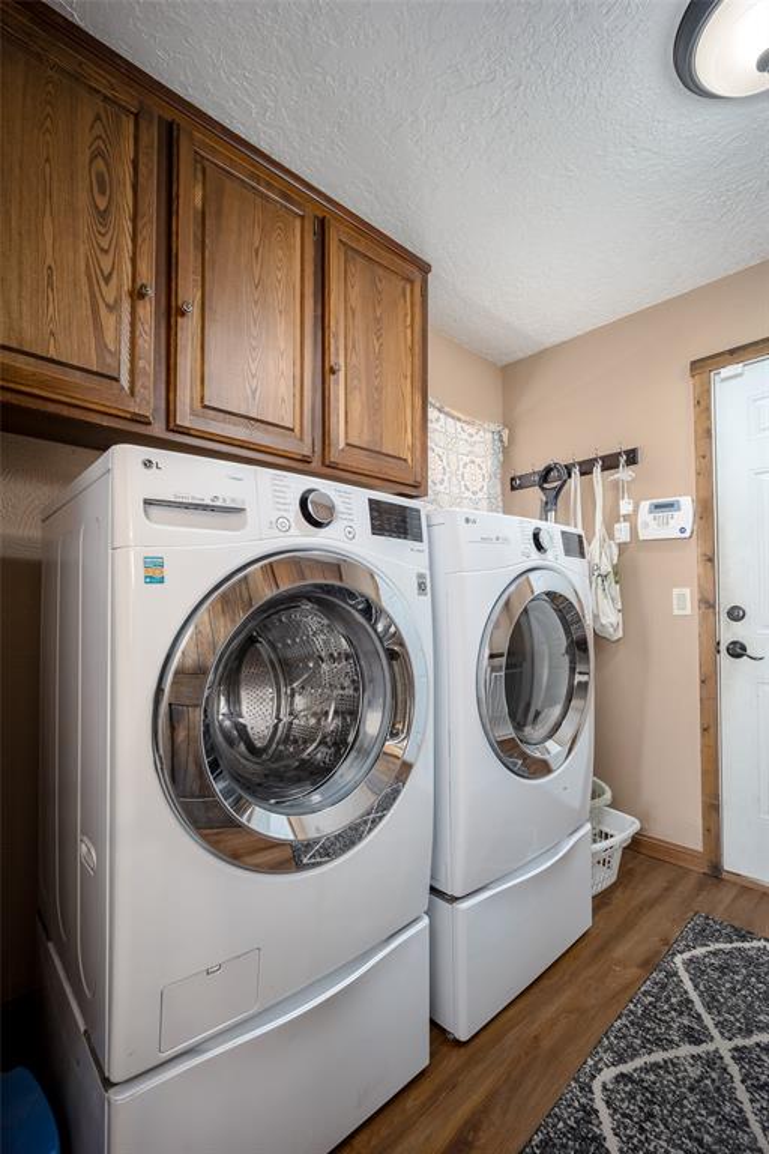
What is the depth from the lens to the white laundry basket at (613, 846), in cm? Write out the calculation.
Edges: (630, 815), (593, 898)
True size across the line of sight ≈ 36.0 cm
Apparent size = √((630 − 593)² + (898 − 815)²) = 91 px
Focal length ≈ 530 px
Distance from the camera = focal length × true size ÷ apparent size = 530 × 36.0 ÷ 91 = 209.7 cm
